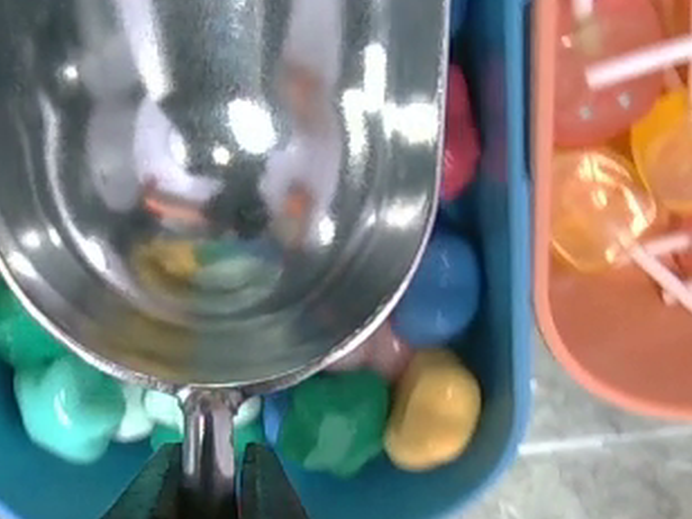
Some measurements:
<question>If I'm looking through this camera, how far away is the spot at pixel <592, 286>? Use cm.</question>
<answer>16.6</answer>
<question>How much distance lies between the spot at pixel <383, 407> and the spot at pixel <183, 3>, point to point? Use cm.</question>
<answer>8.5</answer>
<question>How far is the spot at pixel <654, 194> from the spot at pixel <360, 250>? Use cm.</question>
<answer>5.9</answer>
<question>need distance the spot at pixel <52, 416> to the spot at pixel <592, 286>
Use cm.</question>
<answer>10.3</answer>
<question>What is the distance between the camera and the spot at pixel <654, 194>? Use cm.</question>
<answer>15.2</answer>
